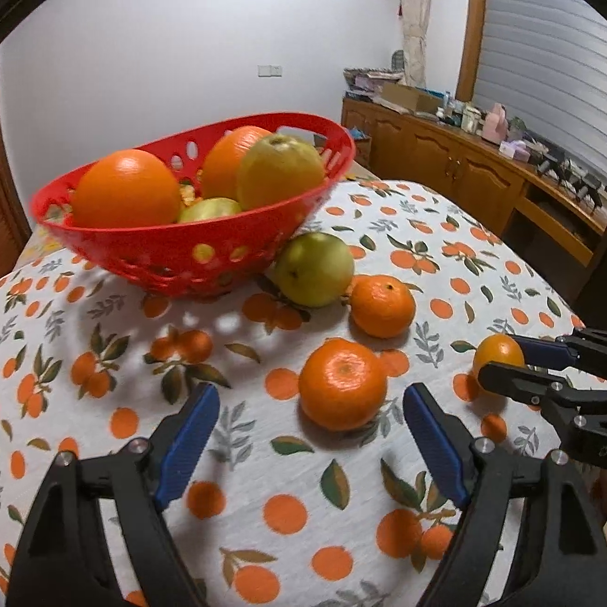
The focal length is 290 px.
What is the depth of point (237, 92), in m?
1.489
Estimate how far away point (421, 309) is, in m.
0.209
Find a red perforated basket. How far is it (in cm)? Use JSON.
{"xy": [153, 257], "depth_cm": 11.9}
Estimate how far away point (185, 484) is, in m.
0.073
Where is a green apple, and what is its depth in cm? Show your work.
Pixel: (314, 271)
Opposite edges: (294, 302), (335, 236)
Apparent span = sqrt((335 - 294)**2 + (302 - 236)**2) = 78 px
Real span ~ 5.0 cm
Distance from the camera = focal length * real span / apparent span = 290 * 5.0 / 78 = 18.6 cm
